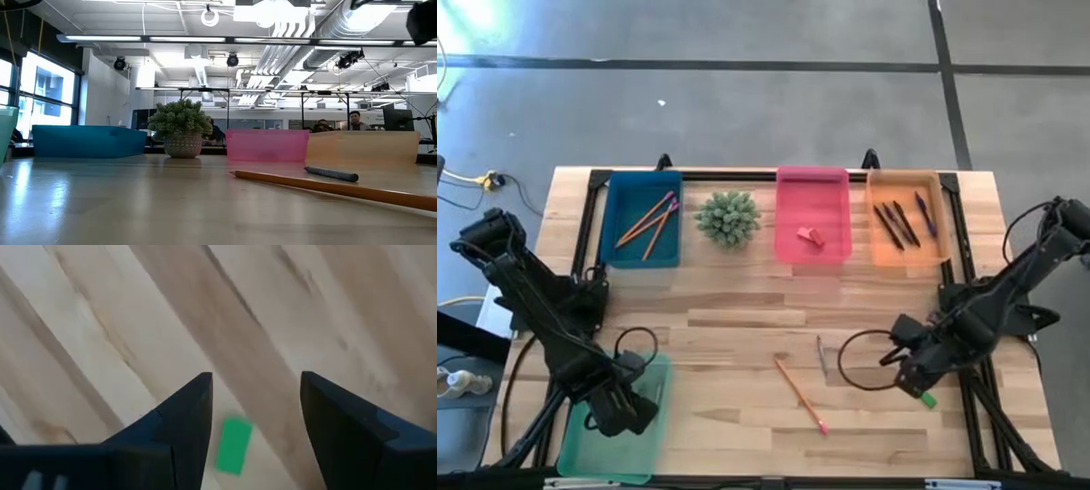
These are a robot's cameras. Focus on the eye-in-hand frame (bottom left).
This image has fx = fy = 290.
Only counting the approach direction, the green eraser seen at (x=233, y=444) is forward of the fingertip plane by 7.5 cm.
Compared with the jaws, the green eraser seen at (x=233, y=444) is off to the left.
